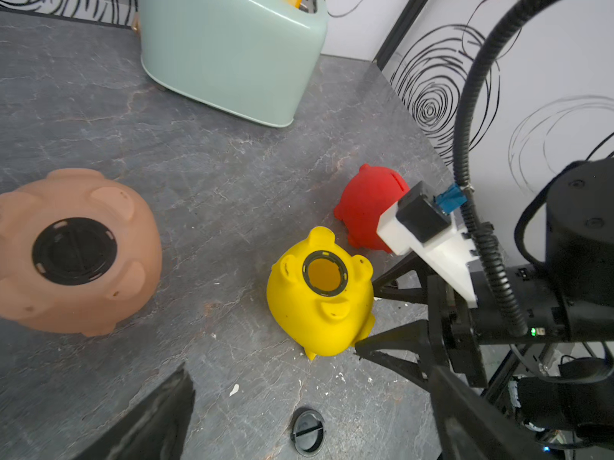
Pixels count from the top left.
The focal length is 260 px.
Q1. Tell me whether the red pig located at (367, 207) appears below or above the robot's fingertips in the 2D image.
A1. above

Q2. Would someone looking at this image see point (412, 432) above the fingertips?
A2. no

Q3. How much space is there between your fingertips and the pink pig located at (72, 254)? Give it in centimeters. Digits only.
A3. 18.4

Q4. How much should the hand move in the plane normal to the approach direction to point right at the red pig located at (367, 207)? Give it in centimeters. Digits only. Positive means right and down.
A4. (+7.8, +4.1)

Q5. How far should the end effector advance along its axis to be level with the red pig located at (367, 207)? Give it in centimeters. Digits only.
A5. 26.1

